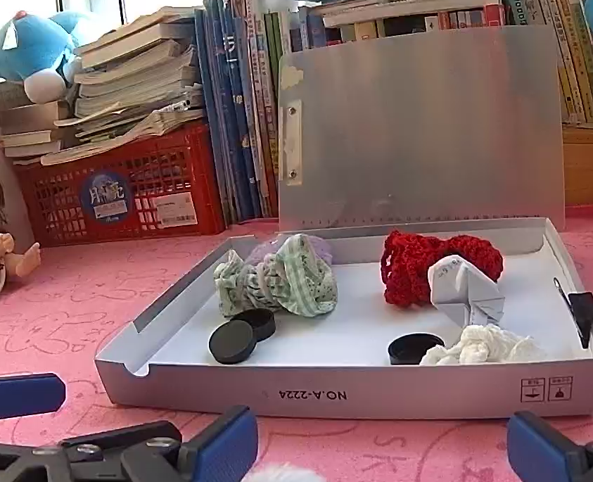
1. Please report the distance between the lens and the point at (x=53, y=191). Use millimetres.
768 millimetres from the camera.
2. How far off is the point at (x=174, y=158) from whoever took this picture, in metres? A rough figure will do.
It's 0.66 metres away.
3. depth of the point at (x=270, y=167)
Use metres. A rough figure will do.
The camera is 0.64 metres from the point at (x=270, y=167).
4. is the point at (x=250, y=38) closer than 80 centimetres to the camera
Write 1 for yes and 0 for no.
1
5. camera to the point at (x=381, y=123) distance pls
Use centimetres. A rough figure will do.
Looks like 56 centimetres.
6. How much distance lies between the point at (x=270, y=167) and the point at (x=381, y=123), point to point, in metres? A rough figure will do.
0.15 metres
